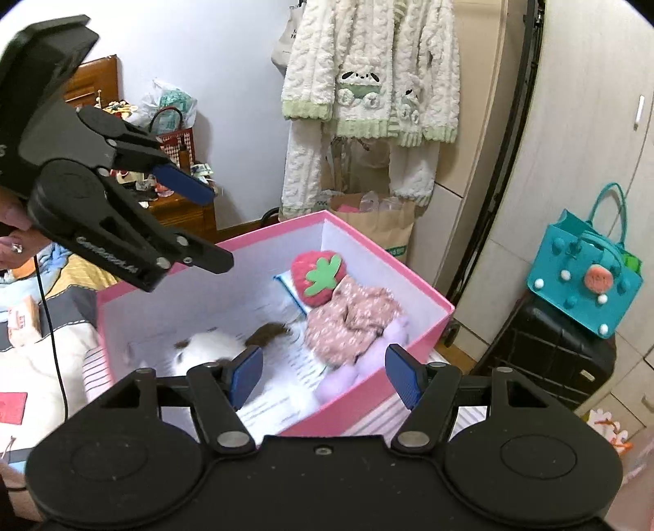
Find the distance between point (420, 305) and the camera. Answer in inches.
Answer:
approx. 11.7 inches
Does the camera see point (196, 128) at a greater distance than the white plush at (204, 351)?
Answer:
yes
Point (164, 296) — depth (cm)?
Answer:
approx. 29.6 centimeters
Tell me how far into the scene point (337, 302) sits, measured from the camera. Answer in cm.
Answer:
approx. 30.6 centimeters
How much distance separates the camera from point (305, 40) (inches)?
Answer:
approx. 22.9 inches
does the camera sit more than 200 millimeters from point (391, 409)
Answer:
yes
